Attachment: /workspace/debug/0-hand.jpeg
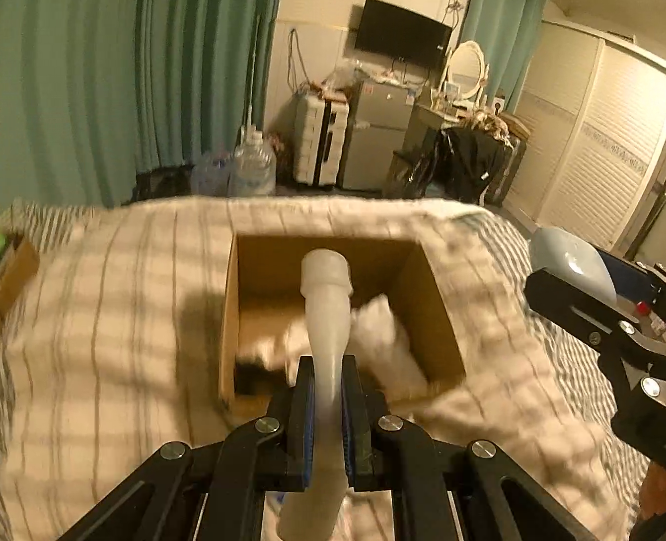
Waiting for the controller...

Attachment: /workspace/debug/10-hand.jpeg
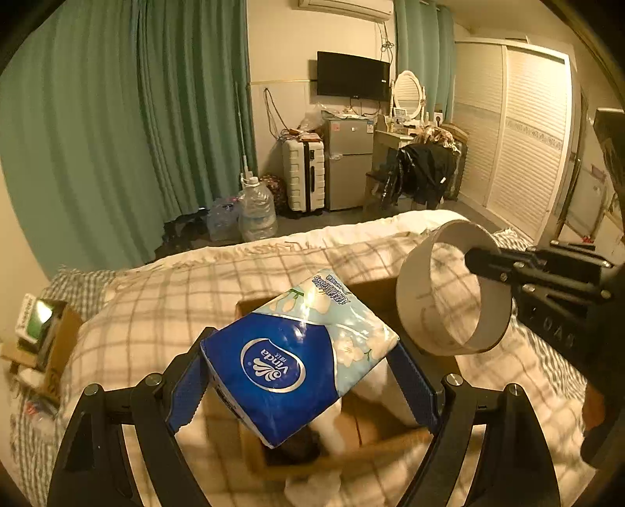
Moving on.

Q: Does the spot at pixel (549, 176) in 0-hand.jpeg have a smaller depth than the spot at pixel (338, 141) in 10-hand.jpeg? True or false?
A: False.
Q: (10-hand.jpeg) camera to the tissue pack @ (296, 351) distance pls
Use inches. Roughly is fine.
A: 3 inches.
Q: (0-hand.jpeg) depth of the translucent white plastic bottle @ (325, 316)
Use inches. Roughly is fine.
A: 5 inches.
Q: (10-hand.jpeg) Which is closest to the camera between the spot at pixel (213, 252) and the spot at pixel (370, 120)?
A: The spot at pixel (213, 252).
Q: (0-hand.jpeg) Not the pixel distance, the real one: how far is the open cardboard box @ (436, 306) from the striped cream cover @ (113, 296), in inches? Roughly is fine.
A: 14 inches.
